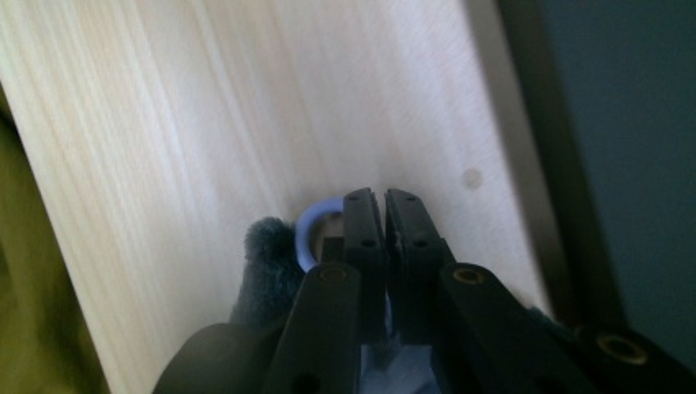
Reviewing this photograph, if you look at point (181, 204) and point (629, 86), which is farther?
point (181, 204)

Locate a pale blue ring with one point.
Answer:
(317, 222)

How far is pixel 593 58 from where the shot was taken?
102mm

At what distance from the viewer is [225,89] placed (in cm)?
12.0

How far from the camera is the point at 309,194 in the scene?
11.8 cm

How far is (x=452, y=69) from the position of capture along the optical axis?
109mm

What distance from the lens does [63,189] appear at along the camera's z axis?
0.133 meters

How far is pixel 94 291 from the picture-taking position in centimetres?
13.5

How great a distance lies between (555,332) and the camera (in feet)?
0.198

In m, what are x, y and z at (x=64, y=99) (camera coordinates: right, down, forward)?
(-0.103, -0.036, 0.129)

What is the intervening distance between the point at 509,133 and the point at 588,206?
32mm

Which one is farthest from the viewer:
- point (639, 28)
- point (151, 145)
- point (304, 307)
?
point (151, 145)

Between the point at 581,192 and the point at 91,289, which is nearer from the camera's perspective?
the point at 581,192

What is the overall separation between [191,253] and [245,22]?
0.082 m

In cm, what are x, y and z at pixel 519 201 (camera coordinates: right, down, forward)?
(5.3, 0.1, 10.9)

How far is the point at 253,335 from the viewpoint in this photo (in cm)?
6.1

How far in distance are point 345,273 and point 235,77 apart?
3.20 inches

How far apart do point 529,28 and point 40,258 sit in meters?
0.244
